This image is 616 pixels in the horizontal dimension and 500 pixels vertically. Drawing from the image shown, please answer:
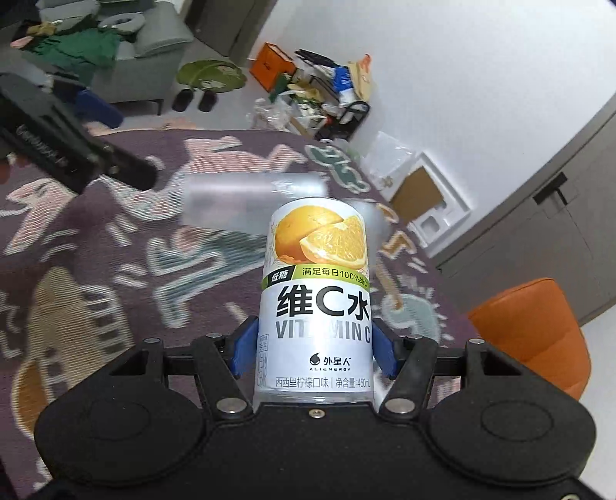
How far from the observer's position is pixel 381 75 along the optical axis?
155.5 cm

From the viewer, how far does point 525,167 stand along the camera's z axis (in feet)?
3.735

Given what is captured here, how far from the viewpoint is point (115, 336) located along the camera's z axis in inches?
7.42

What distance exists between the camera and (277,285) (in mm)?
122

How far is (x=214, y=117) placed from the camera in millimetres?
1587

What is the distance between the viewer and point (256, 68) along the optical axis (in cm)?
211.8

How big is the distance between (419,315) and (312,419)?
0.373 meters

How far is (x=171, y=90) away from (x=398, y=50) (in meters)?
1.501

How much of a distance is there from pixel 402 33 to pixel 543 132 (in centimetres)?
102.6

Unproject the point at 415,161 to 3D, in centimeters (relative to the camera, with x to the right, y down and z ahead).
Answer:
(57.7, -52.6, 152.6)

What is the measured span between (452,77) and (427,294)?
1.462 metres

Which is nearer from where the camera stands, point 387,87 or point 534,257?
point 534,257

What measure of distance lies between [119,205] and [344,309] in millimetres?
265

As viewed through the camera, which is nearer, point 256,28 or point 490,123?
point 490,123

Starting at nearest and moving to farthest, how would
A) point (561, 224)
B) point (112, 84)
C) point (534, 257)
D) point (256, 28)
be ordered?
point (112, 84)
point (561, 224)
point (534, 257)
point (256, 28)

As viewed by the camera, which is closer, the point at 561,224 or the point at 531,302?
the point at 531,302

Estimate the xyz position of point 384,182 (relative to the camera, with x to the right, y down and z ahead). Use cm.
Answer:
(37.0, -38.0, 149.2)

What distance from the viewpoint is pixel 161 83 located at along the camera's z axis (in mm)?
1170

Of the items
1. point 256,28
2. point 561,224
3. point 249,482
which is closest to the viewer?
point 249,482

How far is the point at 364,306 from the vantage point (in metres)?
0.123

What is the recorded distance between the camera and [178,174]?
0.311m

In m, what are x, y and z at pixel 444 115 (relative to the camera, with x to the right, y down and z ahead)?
(0.726, -0.778, 1.374)

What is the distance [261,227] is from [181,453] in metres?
0.272
